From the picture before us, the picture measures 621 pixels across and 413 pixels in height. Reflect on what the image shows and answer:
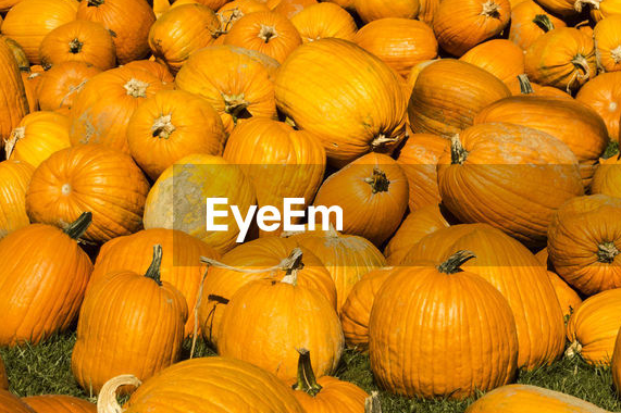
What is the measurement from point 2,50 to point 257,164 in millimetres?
1897

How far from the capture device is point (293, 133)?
561 cm

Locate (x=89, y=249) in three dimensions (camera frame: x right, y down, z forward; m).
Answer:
(-1.18, 0.23, 5.56)

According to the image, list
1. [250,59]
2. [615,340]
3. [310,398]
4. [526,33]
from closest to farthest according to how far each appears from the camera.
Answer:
[310,398], [615,340], [250,59], [526,33]

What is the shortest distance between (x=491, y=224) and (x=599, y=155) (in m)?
0.97

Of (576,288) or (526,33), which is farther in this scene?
(526,33)

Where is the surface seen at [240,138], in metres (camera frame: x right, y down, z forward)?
(-0.38, -0.37, 5.61)

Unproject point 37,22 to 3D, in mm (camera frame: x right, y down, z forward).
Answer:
(-1915, -1299, 7317)

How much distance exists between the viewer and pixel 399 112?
234 inches

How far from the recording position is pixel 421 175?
5.88 m

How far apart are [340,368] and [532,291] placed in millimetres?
962

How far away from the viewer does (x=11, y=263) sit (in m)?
4.91

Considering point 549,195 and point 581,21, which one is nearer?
point 549,195

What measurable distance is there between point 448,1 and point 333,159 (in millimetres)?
1890

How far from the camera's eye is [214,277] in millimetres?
4858

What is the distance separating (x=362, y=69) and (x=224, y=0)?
95.4 inches

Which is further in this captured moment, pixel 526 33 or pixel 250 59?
pixel 526 33

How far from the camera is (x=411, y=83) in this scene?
661 centimetres

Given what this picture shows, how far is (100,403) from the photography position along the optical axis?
10.2 ft

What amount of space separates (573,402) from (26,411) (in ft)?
5.58

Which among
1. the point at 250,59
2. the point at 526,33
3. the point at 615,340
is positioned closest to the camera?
the point at 615,340

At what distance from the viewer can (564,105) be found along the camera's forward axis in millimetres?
5836

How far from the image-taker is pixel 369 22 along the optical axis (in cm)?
734
